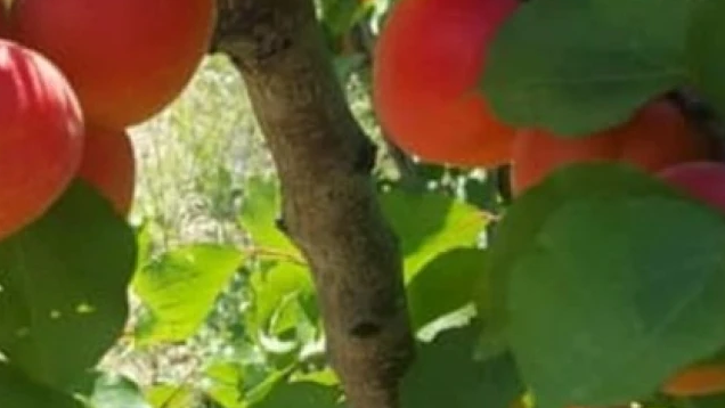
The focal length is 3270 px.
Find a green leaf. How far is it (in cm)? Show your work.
Position in the image: (587, 52)
Edges: (486, 96), (689, 9)
Apparent size = sqrt((689 - 486)**2 + (96 - 9)**2) = 221 px
True size ~ 4.7 cm
Depth = focal length * true size / apparent size = 3270 * 4.7 / 221 = 69.5 cm
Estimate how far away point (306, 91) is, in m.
0.83
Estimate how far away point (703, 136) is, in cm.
70.0
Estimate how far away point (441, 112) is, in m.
0.73
